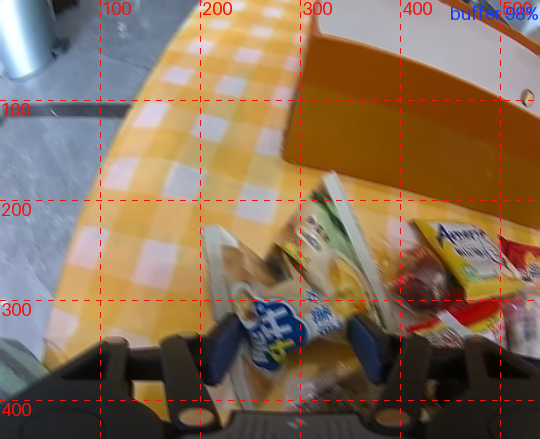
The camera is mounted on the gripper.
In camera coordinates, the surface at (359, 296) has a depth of 148mm.
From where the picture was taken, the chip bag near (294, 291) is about 135mm away.
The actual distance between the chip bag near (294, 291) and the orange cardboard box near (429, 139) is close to 151mm.
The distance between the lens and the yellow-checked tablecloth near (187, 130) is 267mm.
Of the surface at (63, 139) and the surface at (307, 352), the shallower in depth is the surface at (307, 352).
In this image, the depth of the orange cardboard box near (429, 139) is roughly 209mm.
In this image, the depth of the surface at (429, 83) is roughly 172mm.
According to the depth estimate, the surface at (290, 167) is 260mm from the camera.
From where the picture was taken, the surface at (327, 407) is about 167mm away.
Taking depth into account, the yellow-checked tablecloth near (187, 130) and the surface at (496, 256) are 262mm apart.
